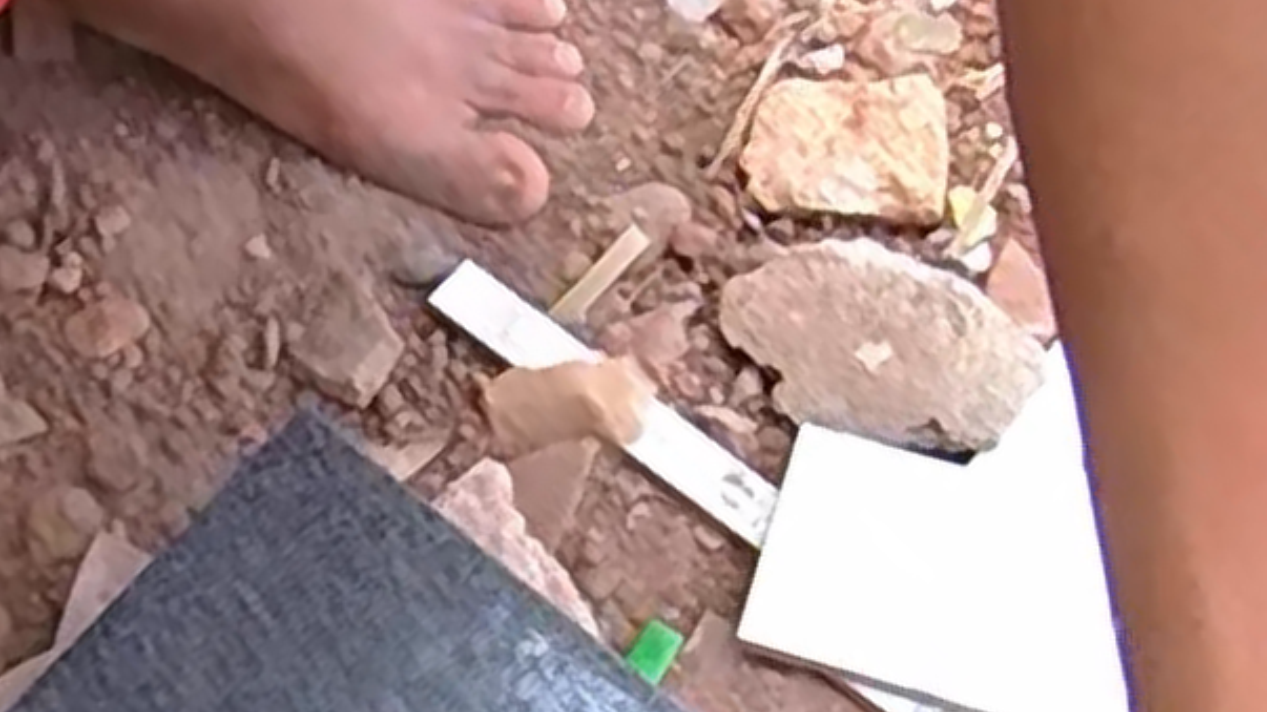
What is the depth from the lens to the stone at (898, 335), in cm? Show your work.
Edge pixels: (717, 307), (1040, 378)
Physical size across the view ≈ 10.2 cm
Apparent size = √((1040 − 717)² + (378 − 307)²) = 331 px
Focal length ≈ 1580 px
Distance = focal length × physical size ÷ apparent size = 1580 × 10.2 ÷ 331 = 48.7 cm
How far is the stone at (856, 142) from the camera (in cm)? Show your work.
Edge pixels: (737, 158), (951, 158)
Physical size across the view ≈ 7.1 cm
Apparent size = 951 − 737 = 214 px
Distance = focal length × physical size ÷ apparent size = 1580 × 7.1 ÷ 214 = 52.4 cm
